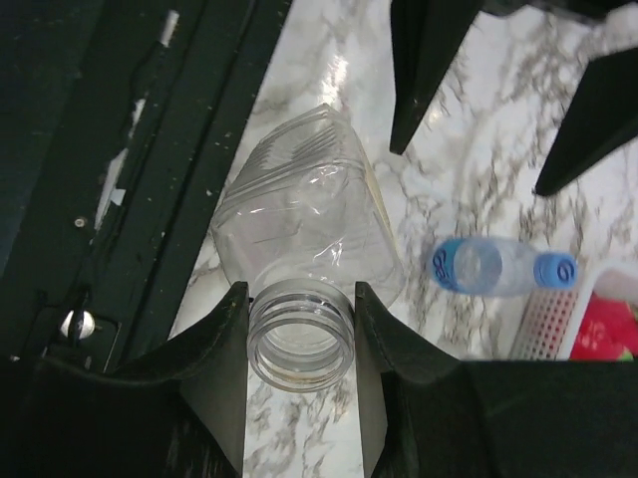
Estimate the camera's range to the blue-labelled bottle. [m] Tell me briefly. About 0.370m.
Estimate the camera's range to the blue cap. [m] Tell me briefly. About 0.322m.
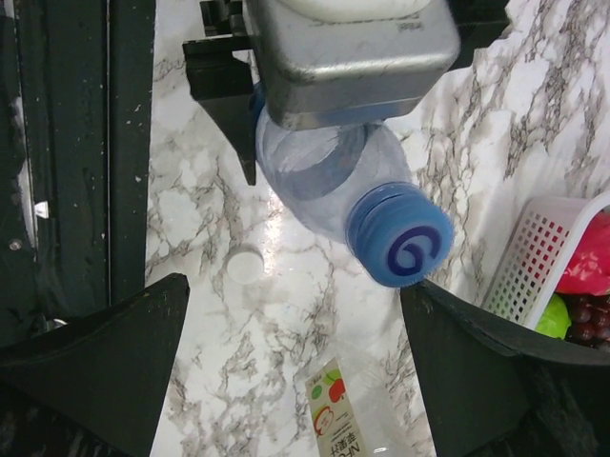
Estimate the camera's range to the loose white cap at pixel (x=244, y=266). [m] Tell me briefly. About 0.390m.
Estimate the camera's range to the bottle. [m] Tell me briefly. About 0.142m.
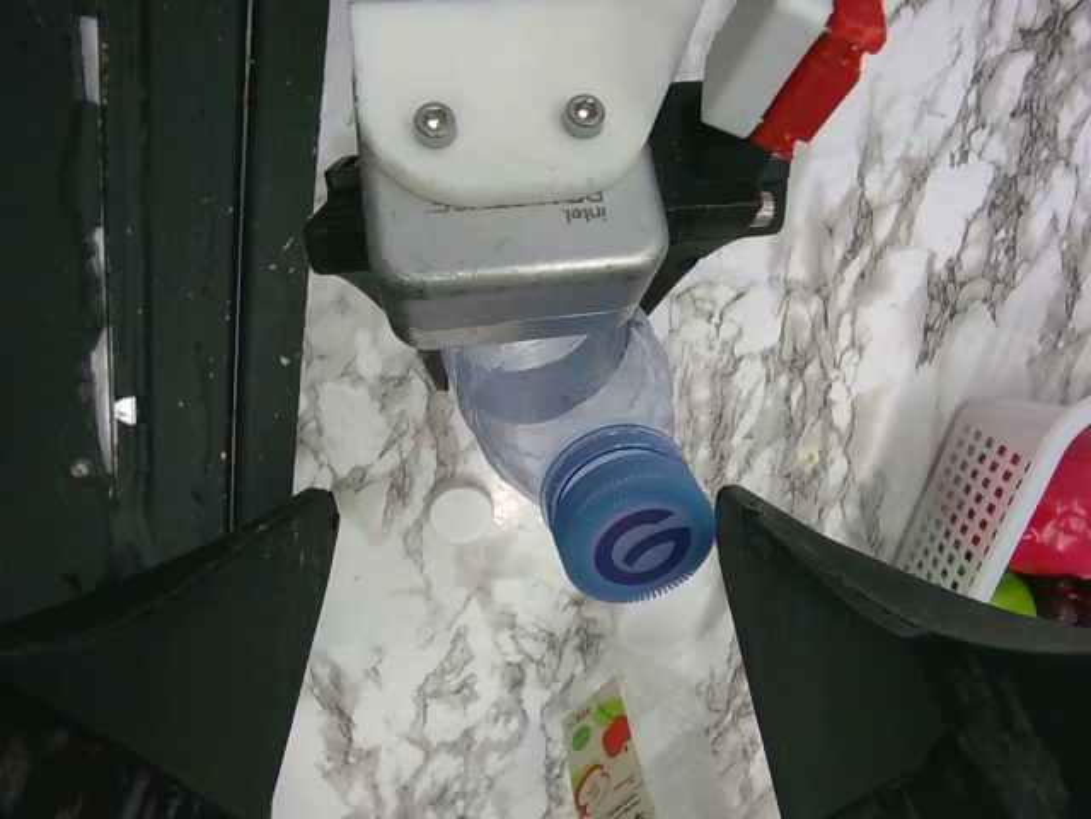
Estimate the camera's range to the yellow-green label. [m] Tell me briefly. About 0.401m.
Estimate the camera's range to the blue cap at pixel (x=634, y=543). [m] Tell me briefly. About 0.128m.
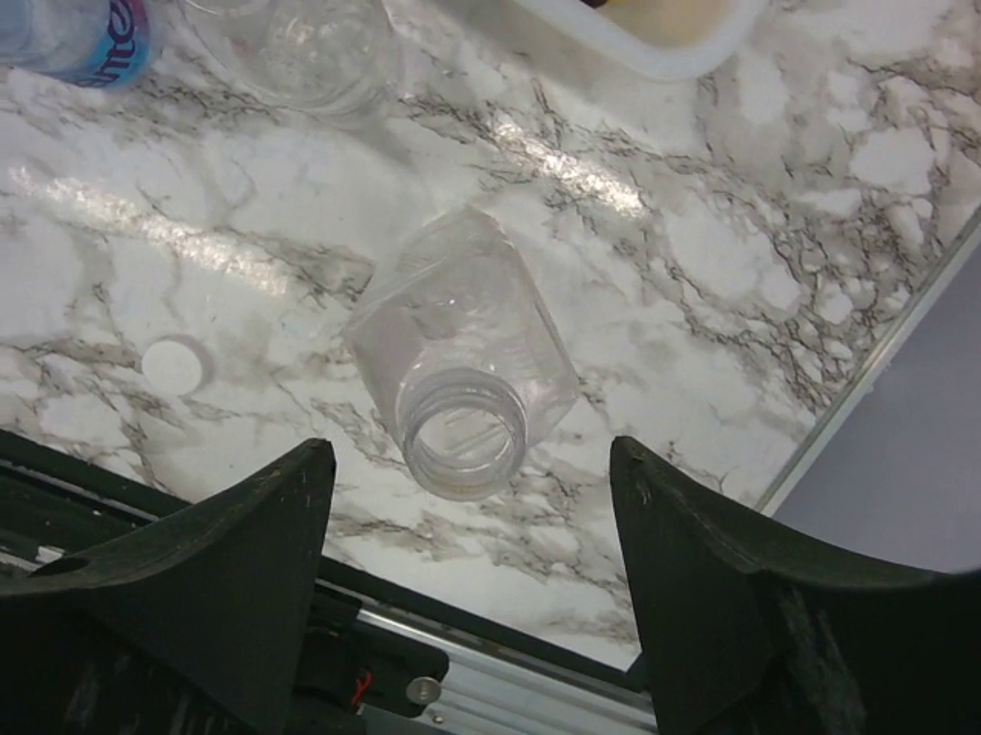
Estimate the camera's range to the loose white cap. [m] Tell me briefly. About 0.390m.
Estimate the camera's range to the yellow-green-labelled bottle. [m] Tell me briefly. About 0.188m.
